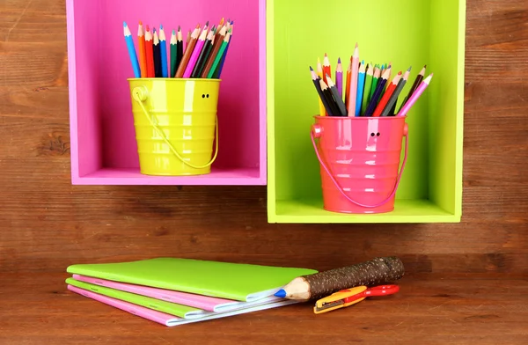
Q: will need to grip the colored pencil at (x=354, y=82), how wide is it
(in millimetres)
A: 6 mm
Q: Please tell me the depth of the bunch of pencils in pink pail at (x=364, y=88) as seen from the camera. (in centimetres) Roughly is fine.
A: 111 cm
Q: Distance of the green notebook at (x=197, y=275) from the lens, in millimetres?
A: 1110 mm
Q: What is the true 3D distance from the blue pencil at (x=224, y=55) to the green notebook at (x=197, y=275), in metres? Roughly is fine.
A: 0.23 m
